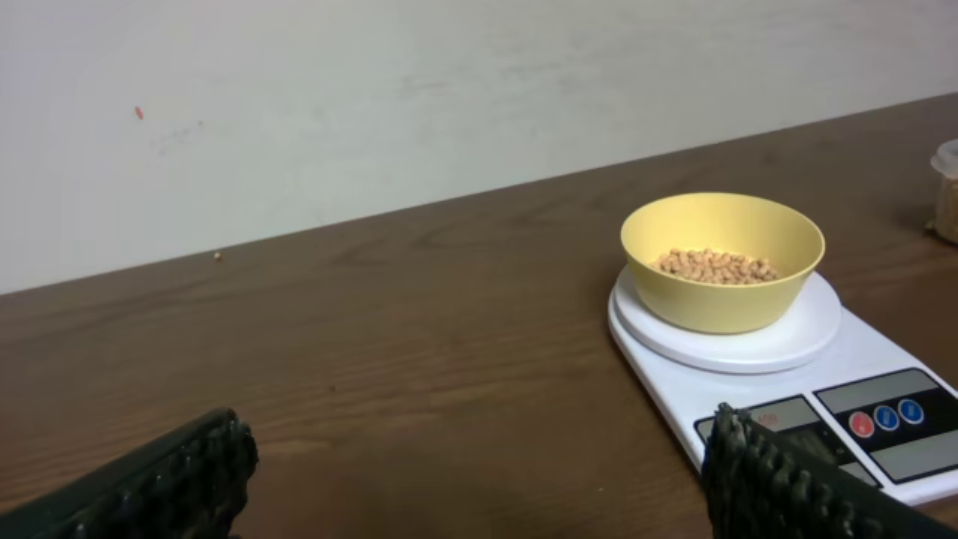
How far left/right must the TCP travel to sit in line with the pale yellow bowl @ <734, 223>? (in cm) right 17.9 centimetres
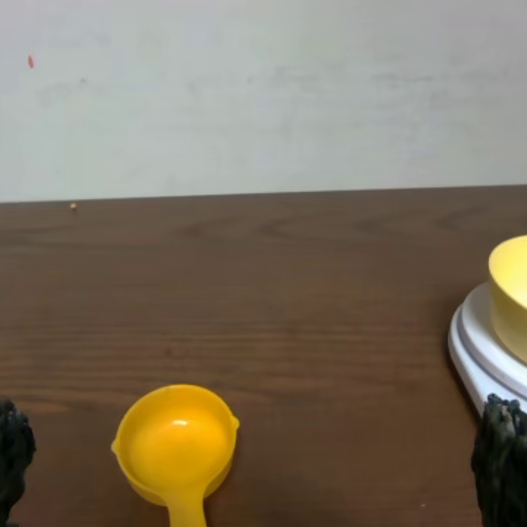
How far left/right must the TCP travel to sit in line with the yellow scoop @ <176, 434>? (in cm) left 4.7 centimetres
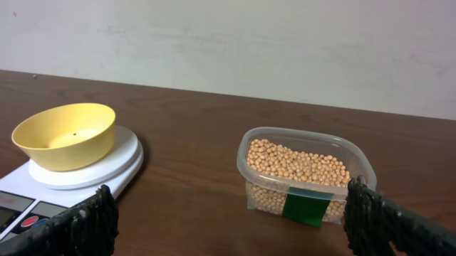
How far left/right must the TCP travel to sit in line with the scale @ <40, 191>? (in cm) left 22.8 centimetres
